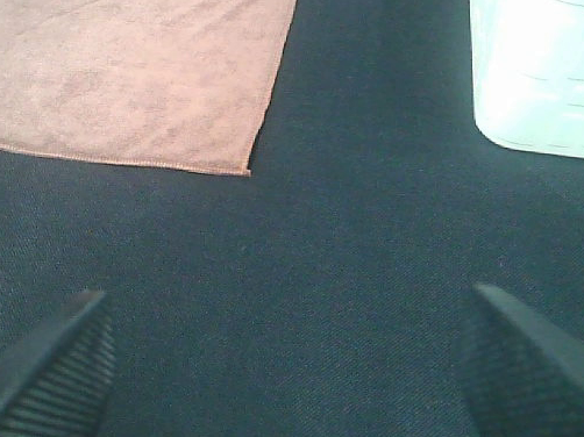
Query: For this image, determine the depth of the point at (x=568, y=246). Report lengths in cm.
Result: 41.8 centimeters
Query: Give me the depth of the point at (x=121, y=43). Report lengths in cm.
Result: 53.5 centimeters
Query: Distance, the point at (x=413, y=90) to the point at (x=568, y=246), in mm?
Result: 182 millimeters
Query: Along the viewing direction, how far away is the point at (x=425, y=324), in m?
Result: 0.382 meters
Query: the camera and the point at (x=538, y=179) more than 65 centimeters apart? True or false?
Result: False
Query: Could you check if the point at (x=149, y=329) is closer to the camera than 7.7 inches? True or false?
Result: False
